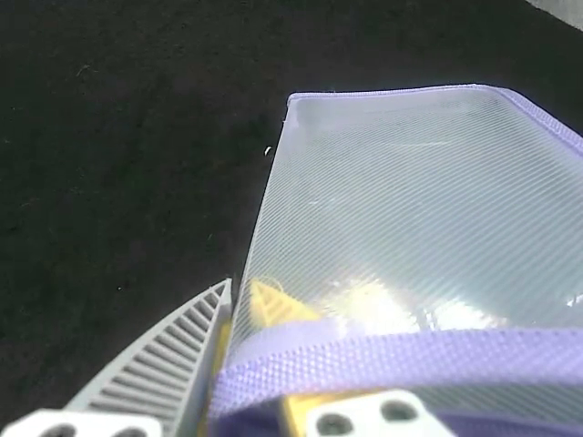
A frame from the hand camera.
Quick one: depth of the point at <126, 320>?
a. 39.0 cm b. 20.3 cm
b. 20.3 cm

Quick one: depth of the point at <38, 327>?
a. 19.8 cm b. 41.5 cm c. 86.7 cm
a. 19.8 cm

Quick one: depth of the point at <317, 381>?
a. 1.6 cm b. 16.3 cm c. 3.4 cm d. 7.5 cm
d. 7.5 cm

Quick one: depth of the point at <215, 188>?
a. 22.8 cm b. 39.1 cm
a. 22.8 cm

